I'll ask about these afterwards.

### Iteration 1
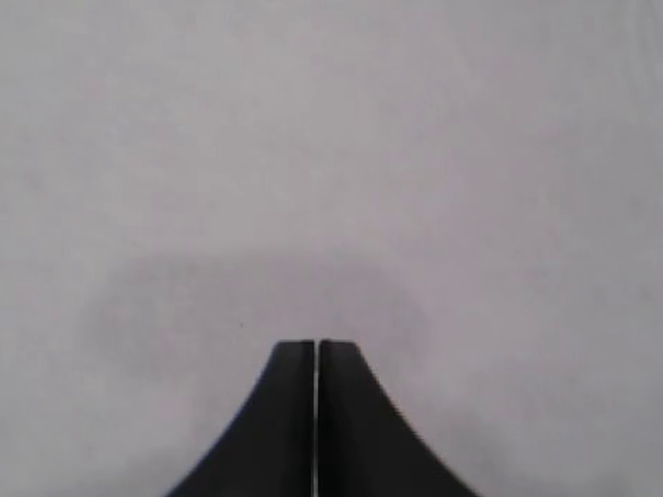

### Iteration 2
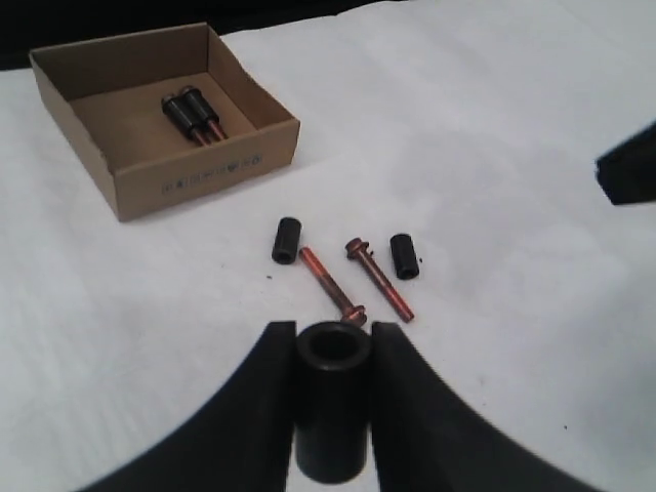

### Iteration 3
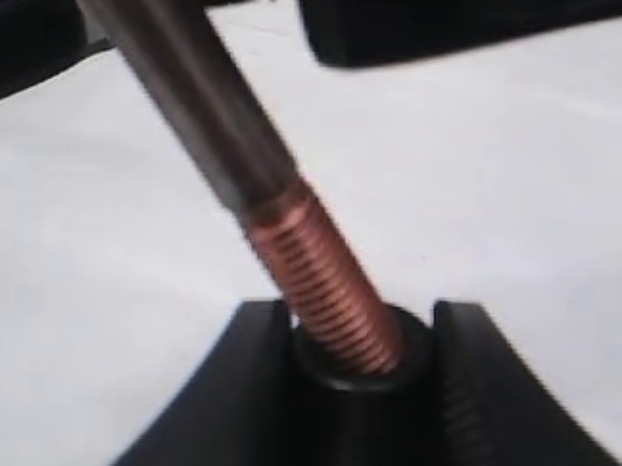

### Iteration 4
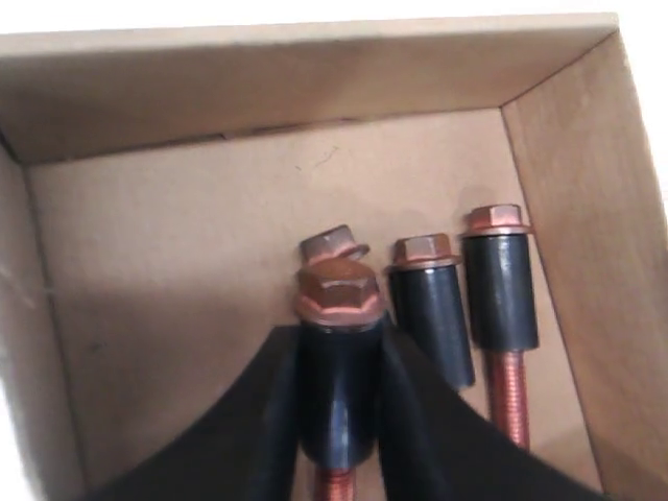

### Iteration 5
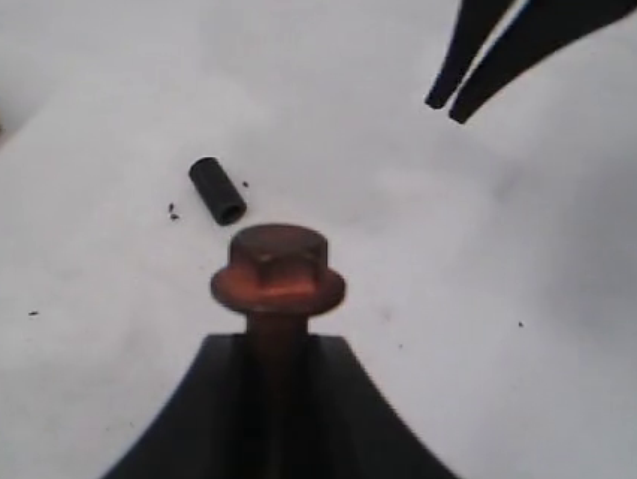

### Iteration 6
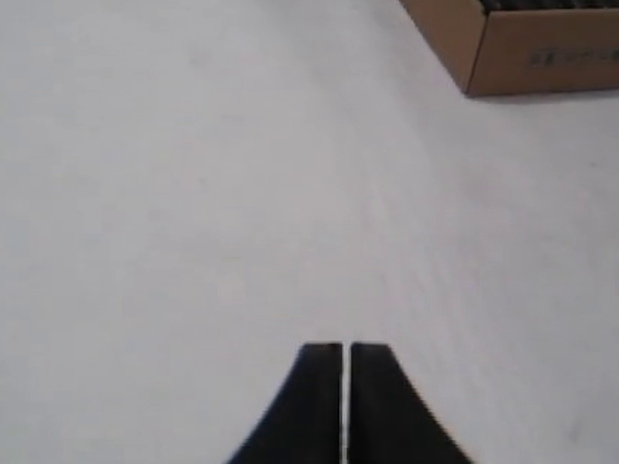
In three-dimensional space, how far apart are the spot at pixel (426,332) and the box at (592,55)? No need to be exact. Looks like 206 mm.
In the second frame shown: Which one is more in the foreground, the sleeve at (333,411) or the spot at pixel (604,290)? Pretty sure it's the sleeve at (333,411).
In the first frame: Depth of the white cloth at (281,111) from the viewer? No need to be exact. Roughly 214 mm from the viewpoint.
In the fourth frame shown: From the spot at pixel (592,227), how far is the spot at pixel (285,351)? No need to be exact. Straight line: 96 mm.
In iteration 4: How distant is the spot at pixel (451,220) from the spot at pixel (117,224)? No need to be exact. Just about 92 mm.
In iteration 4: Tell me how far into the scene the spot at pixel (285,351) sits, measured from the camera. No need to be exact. Its depth is about 101 mm.
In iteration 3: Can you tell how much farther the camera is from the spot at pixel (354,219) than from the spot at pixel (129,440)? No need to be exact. 153 mm.
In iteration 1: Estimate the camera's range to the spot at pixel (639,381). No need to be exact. About 199 mm from the camera.
